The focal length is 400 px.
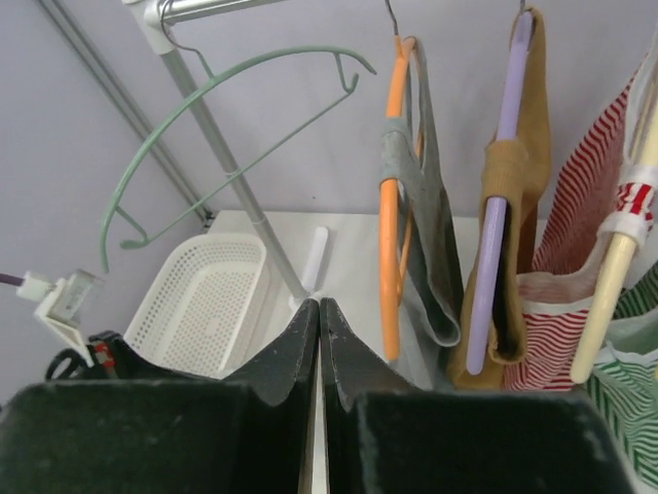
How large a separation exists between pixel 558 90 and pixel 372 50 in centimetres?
27.8

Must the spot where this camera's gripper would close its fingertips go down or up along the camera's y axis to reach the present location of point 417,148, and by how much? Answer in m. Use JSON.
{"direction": "up", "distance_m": 0.129}

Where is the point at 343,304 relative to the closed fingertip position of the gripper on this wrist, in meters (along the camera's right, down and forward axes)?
(0.033, 0.083, 0.625)

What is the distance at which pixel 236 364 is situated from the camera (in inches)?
28.19

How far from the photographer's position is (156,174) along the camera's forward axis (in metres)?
0.95

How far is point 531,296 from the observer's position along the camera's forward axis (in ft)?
1.14

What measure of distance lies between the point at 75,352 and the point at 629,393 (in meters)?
0.51

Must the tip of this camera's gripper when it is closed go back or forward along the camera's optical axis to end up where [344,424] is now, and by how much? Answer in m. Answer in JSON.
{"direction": "back", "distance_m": 0.103}

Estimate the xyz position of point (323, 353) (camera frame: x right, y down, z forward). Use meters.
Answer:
(-0.001, 0.024, 0.093)

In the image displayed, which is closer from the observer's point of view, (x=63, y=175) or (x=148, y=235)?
(x=63, y=175)

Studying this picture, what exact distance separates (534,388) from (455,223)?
0.42 metres

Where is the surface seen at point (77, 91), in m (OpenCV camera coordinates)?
(-0.481, -0.305, 0.762)

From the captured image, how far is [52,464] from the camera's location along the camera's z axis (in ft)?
0.10

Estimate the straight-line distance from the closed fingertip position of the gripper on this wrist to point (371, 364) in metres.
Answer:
0.07

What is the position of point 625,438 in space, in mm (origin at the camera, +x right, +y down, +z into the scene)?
(376, 239, 505)

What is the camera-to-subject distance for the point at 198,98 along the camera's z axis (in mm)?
411

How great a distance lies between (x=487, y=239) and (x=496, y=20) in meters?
0.43

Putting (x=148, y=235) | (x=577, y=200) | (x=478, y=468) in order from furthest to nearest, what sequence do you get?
(x=148, y=235), (x=577, y=200), (x=478, y=468)

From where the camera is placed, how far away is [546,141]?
34.9 cm

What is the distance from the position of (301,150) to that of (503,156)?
0.61 meters

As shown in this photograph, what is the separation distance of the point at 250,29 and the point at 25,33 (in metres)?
0.39

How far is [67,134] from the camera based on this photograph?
0.75 metres

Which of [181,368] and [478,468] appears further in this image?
[181,368]

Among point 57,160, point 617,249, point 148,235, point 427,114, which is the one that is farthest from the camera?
point 148,235

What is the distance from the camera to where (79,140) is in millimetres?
774

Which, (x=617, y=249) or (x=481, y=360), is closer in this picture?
(x=617, y=249)

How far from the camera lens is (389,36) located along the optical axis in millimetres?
592
